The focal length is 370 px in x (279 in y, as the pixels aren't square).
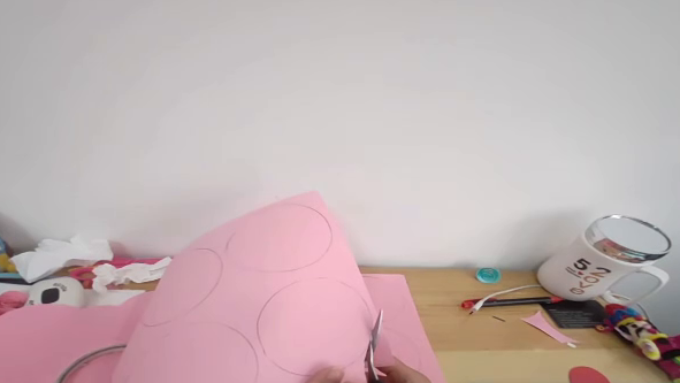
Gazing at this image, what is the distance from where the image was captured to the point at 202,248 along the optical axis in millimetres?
303

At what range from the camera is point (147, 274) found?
15.98 inches

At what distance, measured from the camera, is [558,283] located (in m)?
0.45

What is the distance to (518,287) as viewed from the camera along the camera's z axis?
0.46 meters

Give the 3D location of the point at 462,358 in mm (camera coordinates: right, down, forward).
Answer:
(126, 227, 345)

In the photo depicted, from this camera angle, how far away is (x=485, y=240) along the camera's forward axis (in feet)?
1.85

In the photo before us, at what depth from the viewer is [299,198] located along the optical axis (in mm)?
321

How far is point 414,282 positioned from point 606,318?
0.759 feet

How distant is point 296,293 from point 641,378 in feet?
1.28

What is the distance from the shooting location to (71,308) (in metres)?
0.33

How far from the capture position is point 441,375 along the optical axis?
32.2 centimetres

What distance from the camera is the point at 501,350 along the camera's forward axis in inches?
14.19

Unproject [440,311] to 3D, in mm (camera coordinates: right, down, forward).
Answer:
(119, 191, 410)

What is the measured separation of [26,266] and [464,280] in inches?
20.25

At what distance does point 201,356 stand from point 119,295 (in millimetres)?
217

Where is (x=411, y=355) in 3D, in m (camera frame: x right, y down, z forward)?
(0.073, 0.221, 0.341)
